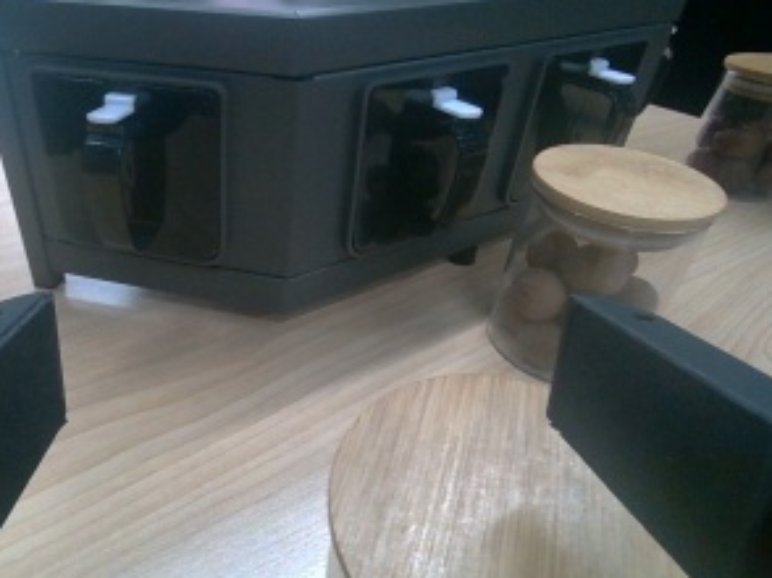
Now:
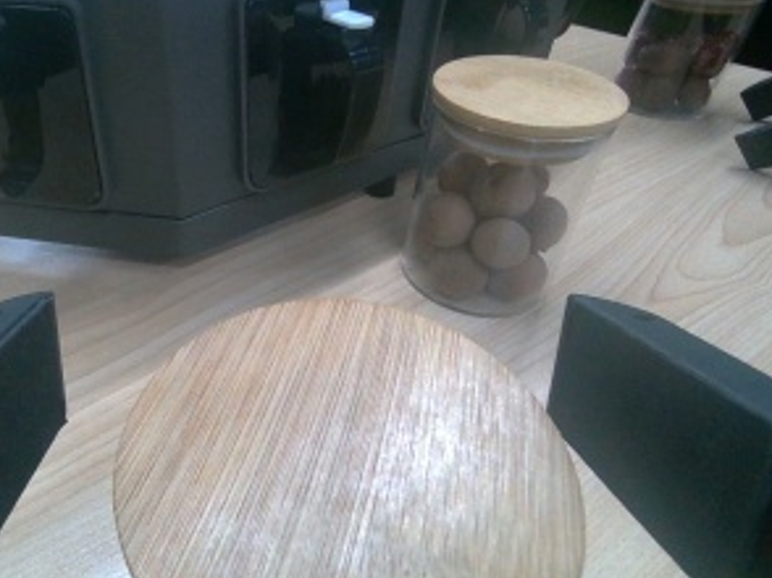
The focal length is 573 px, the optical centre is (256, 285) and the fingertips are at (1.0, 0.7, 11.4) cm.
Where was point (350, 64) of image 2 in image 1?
[457, 148]
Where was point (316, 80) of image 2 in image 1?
[419, 158]
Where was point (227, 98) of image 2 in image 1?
[342, 174]
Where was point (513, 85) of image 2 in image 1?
[611, 175]
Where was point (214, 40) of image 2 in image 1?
[336, 123]
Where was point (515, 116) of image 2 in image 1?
[617, 207]
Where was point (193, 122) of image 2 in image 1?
[309, 192]
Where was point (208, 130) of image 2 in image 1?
[321, 199]
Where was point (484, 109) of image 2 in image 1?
[586, 197]
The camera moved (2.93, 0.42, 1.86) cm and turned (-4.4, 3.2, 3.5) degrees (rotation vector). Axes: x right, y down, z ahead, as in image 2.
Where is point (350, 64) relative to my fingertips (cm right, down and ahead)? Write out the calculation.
Same point in image 1: (457, 148)
Lens distortion: small
Corrected for the turn = (457, 148) rotated by (4.4, -3.2, -3.5) degrees = (416, 92)
Shift in x = 416 - 350 = 66 px
Pixels from centre = 416 - 256 = 160 px
Depth = (focal length * move right - pixels from centre * move ahead) / shift = (573 * 2.93 - 160 * 1.86) / 66 = (1678.89 - 297.6) / 66 = 1381.29 / 66 = 20.9 cm
Right of the camera = (x - centre x) * depth / focal length = (350 - 256) * 20.9 / 573 = 3.4 cm
Down from the camera = (y - centre y) * depth / focal length = (64 - 285) * 20.9 / 573 = -8.1 cm
From the fingertips = (right, down, depth) - fingertips = (3.4, -8.1, 20.9) - (1.0, 0.7, 11.4) = (2.4, -8.8, 9.5) cm
Between the fingers? no
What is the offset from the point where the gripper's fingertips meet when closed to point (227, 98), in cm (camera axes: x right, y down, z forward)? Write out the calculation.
Same point in image 1: (342, 174)
Lens distortion: small
Corrected for the turn = (342, 174) rotated by (4.4, -3.2, -3.5) degrees = (302, 124)
Shift in x = 302 - 227 = 75 px
Pixels from centre = 302 - 256 = 46 px
Depth = (focal length * move right - pixels from centre * move ahead) / shift = (573 * 2.93 - 46 * 1.86) / 75 = (1678.89 - 85.56) / 75 = 1593.33 / 75 = 21.2 cm
Right of the camera = (x - centre x) * depth / focal length = (227 - 256) * 21.2 / 573 = -1.1 cm
Down from the camera = (y - centre y) * depth / focal length = (98 - 285) * 21.2 / 573 = -6.9 cm
From the fingertips = (right, down, depth) - fingertips = (-1.1, -6.9, 21.2) - (1.0, 0.7, 11.4) = (-2.1, -7.6, 9.8) cm
Between the fingers? no
